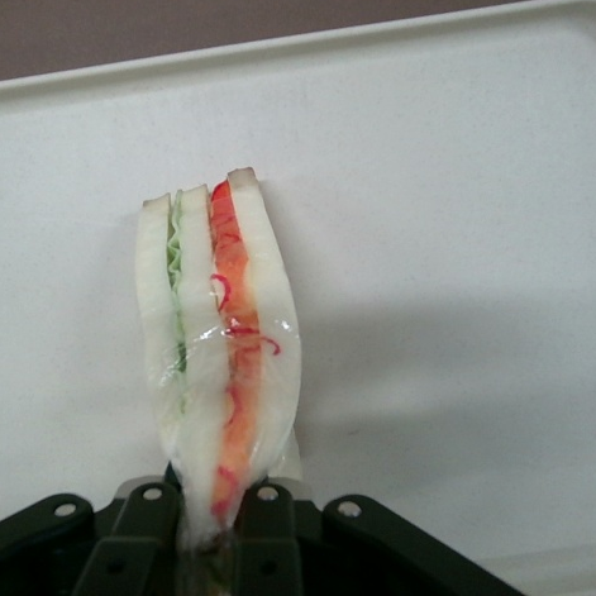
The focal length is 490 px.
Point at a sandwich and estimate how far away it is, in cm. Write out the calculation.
Position in the image: (218, 344)
Edges: (146, 373), (300, 341)
Span in the image = √((300 - 146)² + (373 - 341)²) = 157 px
True span ≈ 4.6 cm
Distance from the camera = focal length · true span / span in the image = 490 · 4.6 / 157 = 14.4 cm
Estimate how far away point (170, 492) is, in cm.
11.9
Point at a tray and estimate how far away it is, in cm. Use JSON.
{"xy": [461, 242], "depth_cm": 21.8}
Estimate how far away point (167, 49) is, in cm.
21.0
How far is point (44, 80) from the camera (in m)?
0.206
